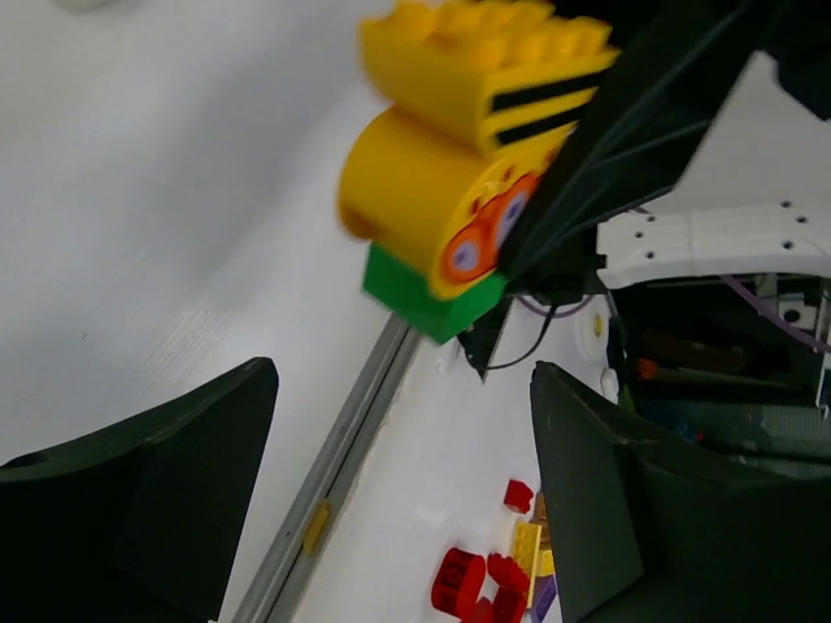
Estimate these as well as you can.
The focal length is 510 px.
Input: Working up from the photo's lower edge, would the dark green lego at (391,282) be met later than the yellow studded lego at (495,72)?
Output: No.
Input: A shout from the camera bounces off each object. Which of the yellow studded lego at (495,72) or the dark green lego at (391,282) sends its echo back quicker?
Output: The yellow studded lego.
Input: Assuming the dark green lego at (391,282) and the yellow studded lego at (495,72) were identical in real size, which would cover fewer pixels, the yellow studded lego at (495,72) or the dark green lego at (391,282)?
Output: The dark green lego.
